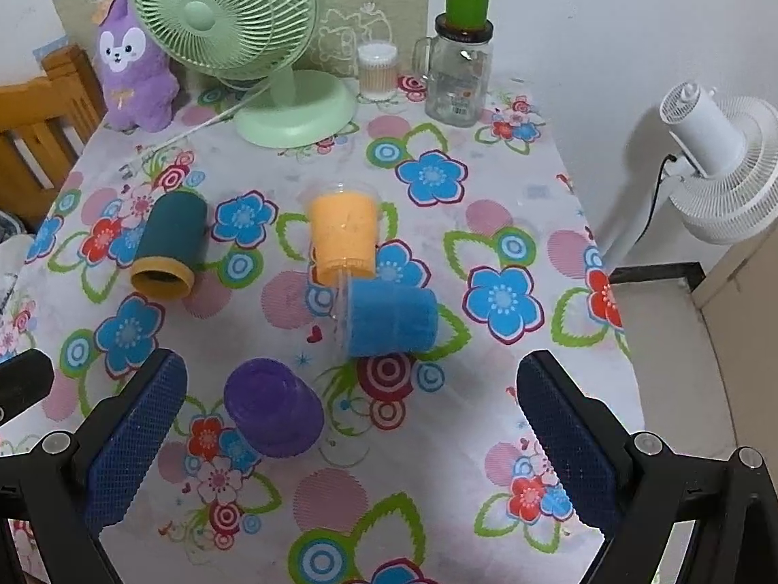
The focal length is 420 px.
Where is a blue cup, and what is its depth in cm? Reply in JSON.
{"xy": [389, 317], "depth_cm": 31.4}
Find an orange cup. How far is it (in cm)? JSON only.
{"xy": [344, 238], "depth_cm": 36.9}
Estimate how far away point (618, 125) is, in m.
0.683
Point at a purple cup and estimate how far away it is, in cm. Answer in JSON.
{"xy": [274, 406], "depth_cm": 25.8}
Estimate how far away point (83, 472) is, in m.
0.060
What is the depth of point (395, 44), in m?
0.595
